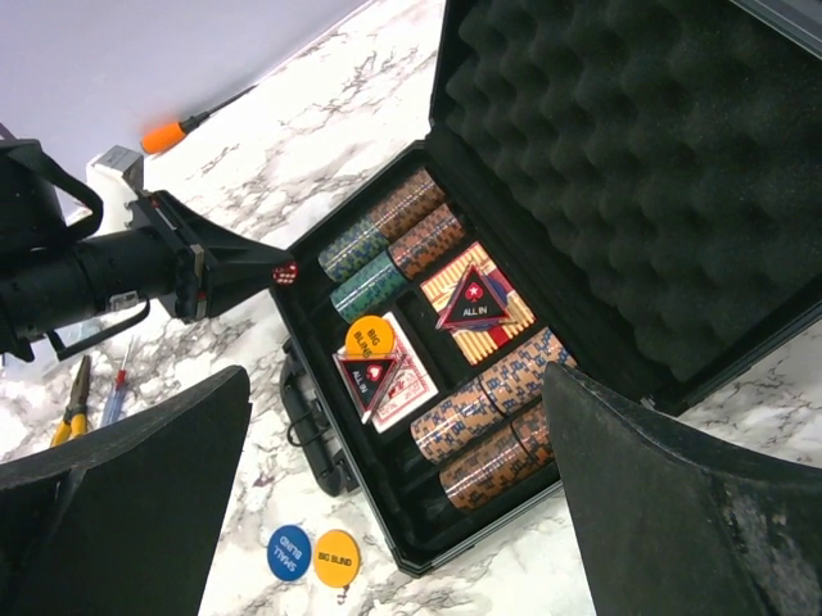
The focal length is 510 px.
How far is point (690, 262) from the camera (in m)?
0.288
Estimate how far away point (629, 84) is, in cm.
27.9
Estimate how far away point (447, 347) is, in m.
0.443
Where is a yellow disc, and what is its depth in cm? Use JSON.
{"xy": [335, 552], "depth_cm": 45.1}
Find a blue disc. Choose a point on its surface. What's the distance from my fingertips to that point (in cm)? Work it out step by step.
Where the fingertips would meet: pixel (395, 377), depth ~ 14.9 cm
Blue disc: pixel (289, 546), depth ~ 47.2 cm
Ahead = object depth - fingertip depth = 47.2 - 14.9 = 32.3 cm
Right of the fingertips ~ -11.2 cm
Down from the fingertips ~ 20.2 cm
Total distance = sqrt(ahead**2 + right**2 + down**2) = sqrt(32.3**2 + (-11.2)**2 + 20.2**2) = 39.7 cm
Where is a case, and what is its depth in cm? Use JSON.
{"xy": [623, 148], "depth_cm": 30.2}
